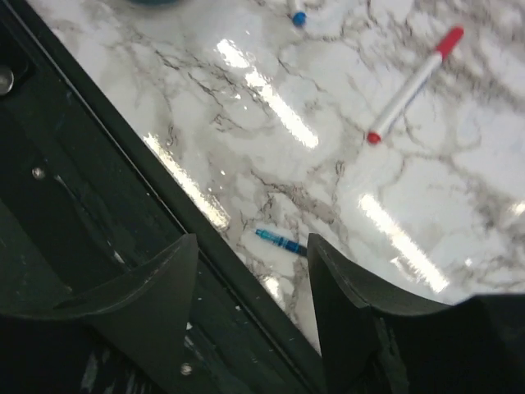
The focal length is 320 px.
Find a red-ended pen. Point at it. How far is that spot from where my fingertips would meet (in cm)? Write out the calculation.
Where the fingertips would meet: at (251, 241), depth ≈ 14.9 cm
Red-ended pen: at (411, 86), depth ≈ 28.4 cm
Ahead = object depth - fingertip depth = 28.4 - 14.9 = 13.5 cm
Right of the fingertips ≈ 13.6 cm
Down from the fingertips ≈ -11.9 cm
Distance = sqrt(ahead^2 + right^2 + down^2) = sqrt(13.5^2 + 13.6^2 + (-11.9)^2) = 22.6 cm
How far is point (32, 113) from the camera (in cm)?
32.0
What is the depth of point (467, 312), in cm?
3.8
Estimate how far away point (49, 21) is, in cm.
32.1
